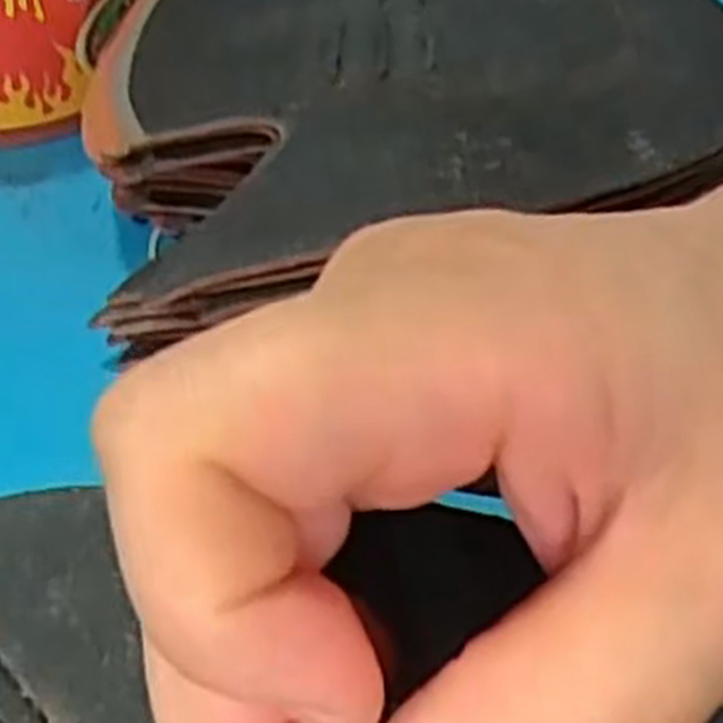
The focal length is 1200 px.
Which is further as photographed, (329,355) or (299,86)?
(299,86)

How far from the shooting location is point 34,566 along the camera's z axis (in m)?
0.19

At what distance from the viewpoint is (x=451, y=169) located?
0.27m

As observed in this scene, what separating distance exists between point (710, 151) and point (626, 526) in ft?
0.56

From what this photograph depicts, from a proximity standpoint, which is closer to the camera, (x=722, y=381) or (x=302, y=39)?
(x=722, y=381)

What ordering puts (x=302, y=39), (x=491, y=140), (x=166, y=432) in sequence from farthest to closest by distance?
1. (x=302, y=39)
2. (x=491, y=140)
3. (x=166, y=432)

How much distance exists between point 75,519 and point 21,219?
17.8cm

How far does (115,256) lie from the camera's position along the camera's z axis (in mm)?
343

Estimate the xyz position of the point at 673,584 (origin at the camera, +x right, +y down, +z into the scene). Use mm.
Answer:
(35, 25, 136)

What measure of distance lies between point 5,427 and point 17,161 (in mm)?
109

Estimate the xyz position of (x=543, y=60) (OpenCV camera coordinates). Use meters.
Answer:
(0.047, -0.077, 0.300)

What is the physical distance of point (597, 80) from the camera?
11.74 inches

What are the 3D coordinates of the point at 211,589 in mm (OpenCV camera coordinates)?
(-15, 23, 124)

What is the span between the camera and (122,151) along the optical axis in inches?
11.61

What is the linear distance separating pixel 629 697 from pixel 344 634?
1.26 inches

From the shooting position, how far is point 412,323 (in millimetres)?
131

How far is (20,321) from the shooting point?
0.33m

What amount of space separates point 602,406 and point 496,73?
18.0 centimetres

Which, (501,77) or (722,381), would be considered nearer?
(722,381)

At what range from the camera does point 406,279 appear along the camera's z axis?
13.3cm

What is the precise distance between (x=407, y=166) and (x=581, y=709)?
0.513 ft

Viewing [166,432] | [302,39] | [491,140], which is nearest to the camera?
[166,432]
